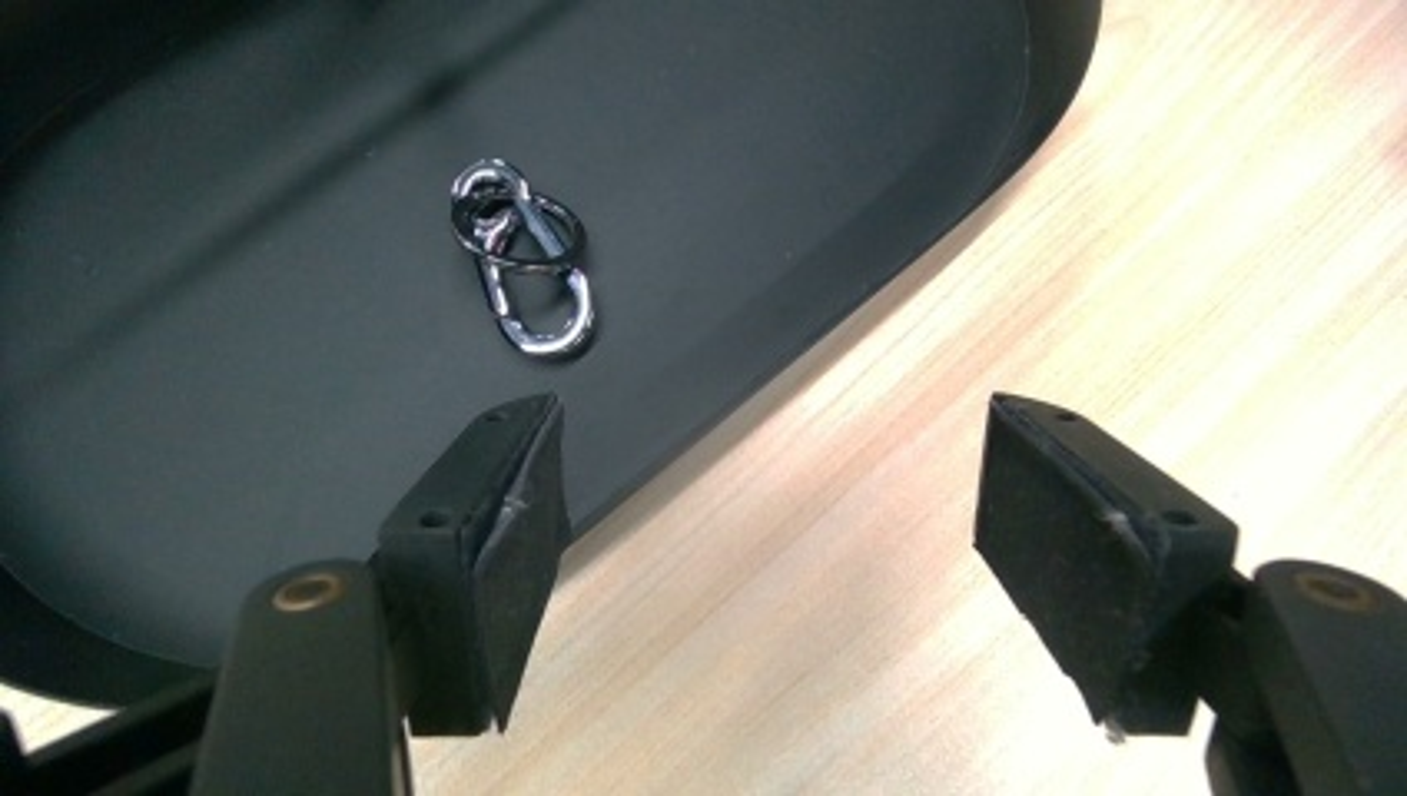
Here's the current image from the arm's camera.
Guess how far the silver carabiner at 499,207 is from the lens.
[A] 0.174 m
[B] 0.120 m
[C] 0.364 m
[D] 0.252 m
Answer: [A] 0.174 m
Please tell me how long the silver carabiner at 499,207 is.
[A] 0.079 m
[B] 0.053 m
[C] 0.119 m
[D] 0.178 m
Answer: [B] 0.053 m
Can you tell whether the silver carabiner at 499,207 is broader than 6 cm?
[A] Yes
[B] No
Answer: [B] No
